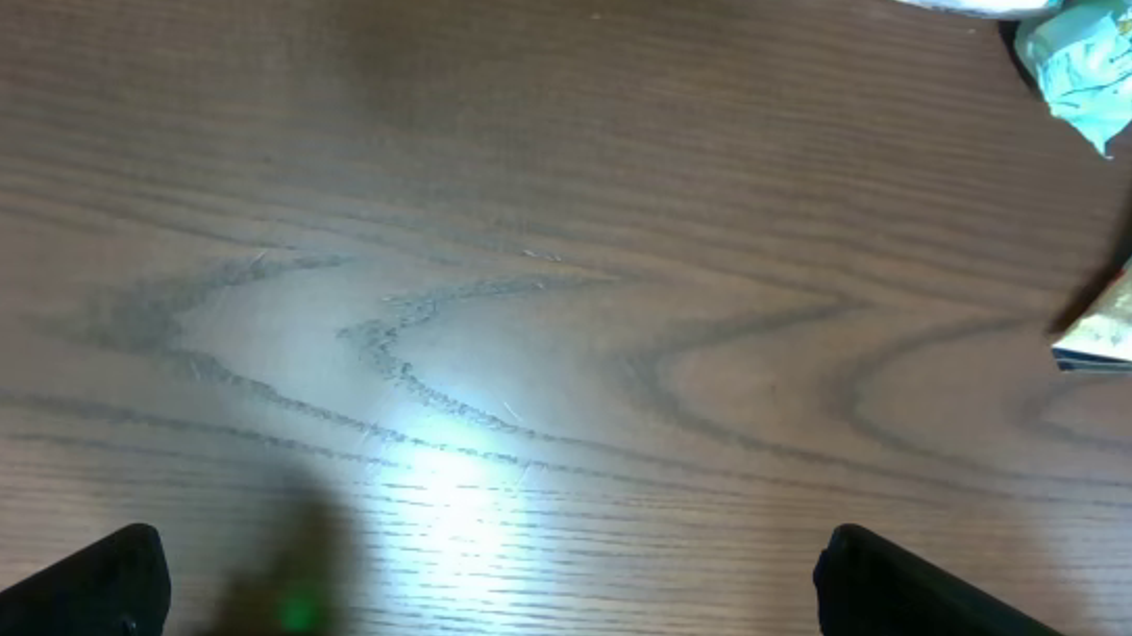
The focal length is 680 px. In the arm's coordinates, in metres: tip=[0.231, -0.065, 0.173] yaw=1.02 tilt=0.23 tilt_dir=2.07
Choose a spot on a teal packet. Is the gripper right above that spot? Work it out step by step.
Teal packet: pixel (1080, 49)
Going straight down, the gripper lands at: (430, 299)
Offset right in the image: about 0.237 m
Offset up in the image: about 0.095 m
Image right, in the arm's axes = (cos(yaw), sin(yaw)) = (cos(1.02), sin(1.02)) = (0.523, 0.852)
Image up, in the arm's axes = (-sin(yaw), cos(yaw)) = (-0.852, 0.523)
Move = offset right * image right + offset up * image up = 0.237 * (0.523, 0.852) + 0.095 * (-0.852, 0.523) = (0.043, 0.252) m
Target = tip + move = (0.231, -0.065) + (0.043, 0.252) = (0.274, 0.187) m
Distance to move = sqrt(0.043^2 + 0.252^2) = 0.256 m
Lined up (within 0.02 m)? 0.256 >= 0.02, so no
